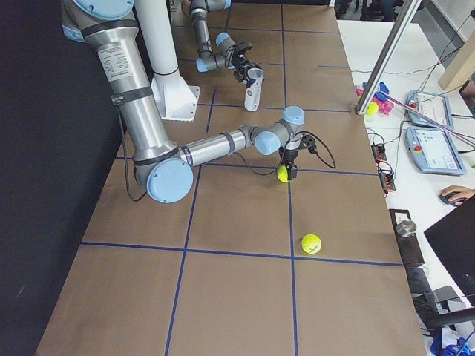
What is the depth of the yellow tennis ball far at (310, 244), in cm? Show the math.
Endpoints: (301, 244), (320, 244)
Physical size ≈ 6.7 cm
Apparent size = 320 − 301 = 19 px
Focal length ≈ 270 px
Distance from the camera = focal length × physical size ÷ apparent size = 270 × 6.7 ÷ 19 = 95.2 cm
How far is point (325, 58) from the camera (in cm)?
174.0
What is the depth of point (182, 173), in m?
0.680
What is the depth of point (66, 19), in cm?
63.3
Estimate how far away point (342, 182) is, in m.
1.200
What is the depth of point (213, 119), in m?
1.417
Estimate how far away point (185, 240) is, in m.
1.046
